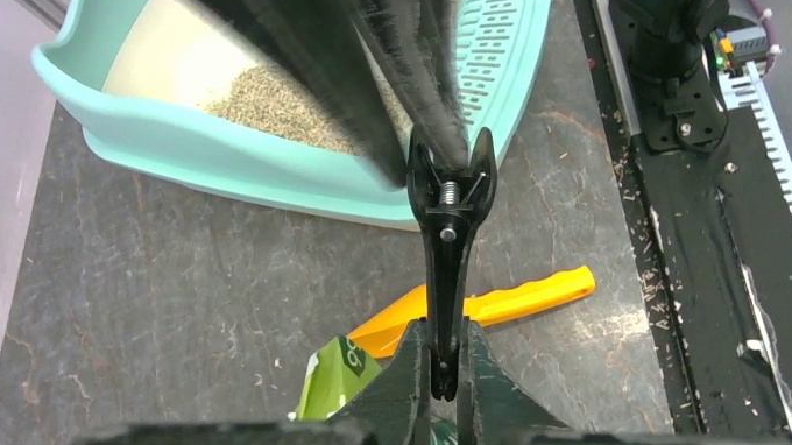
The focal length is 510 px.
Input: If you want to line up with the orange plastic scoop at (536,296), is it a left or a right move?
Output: right
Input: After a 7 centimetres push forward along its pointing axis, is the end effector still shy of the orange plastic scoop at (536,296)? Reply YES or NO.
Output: YES
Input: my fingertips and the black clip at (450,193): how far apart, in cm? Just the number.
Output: 4.3
